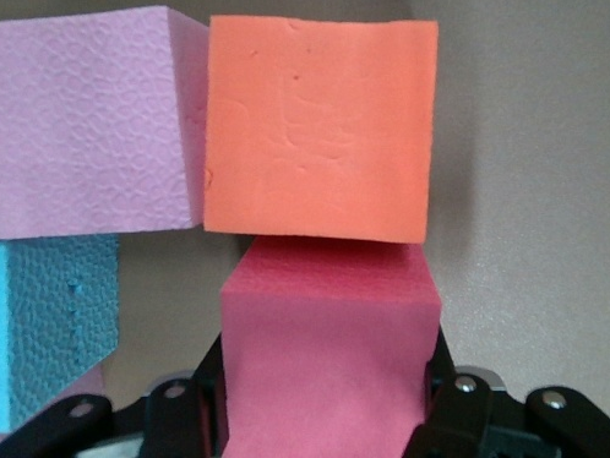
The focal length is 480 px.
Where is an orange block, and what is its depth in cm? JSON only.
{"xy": [319, 118], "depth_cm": 12.6}
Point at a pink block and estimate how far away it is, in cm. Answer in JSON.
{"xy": [330, 320], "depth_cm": 11.8}
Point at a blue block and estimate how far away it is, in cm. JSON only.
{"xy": [44, 293], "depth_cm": 15.4}
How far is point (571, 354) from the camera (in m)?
0.185
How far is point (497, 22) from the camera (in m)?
0.178
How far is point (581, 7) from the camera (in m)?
0.175
